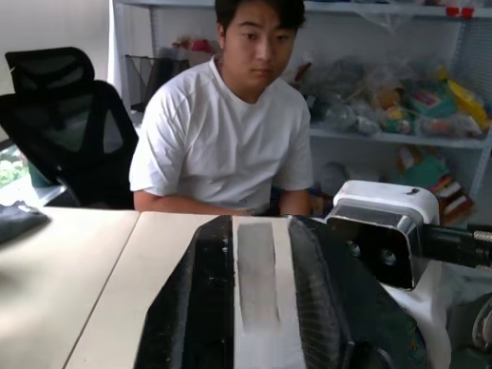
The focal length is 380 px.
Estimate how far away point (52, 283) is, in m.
0.501
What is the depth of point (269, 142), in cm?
101.7
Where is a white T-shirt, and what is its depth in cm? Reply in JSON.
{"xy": [217, 149], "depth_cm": 96.5}
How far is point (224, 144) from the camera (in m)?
0.967
